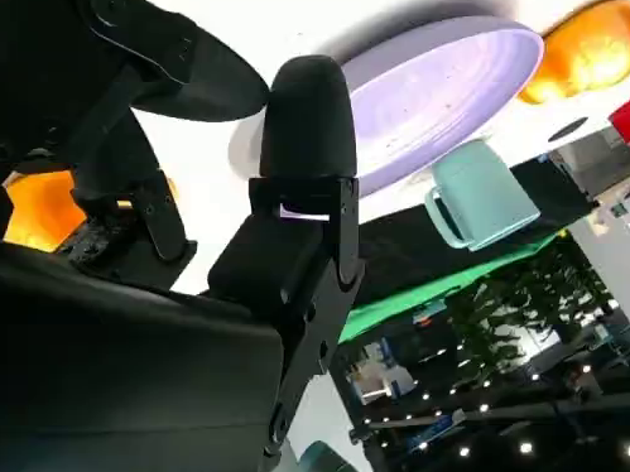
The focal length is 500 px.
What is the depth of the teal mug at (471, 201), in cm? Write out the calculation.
Physical size ~ 9.1 cm
Edges: (436, 226), (511, 173)
Size in pixels = sqrt((511 - 436)**2 + (226 - 173)**2) = 92 px
Distance = focal length * physical size / size in pixels = 500 * 9.1 / 92 = 49.5 cm
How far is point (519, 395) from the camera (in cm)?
374.8
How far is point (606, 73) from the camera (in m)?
0.327
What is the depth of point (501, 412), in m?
3.785
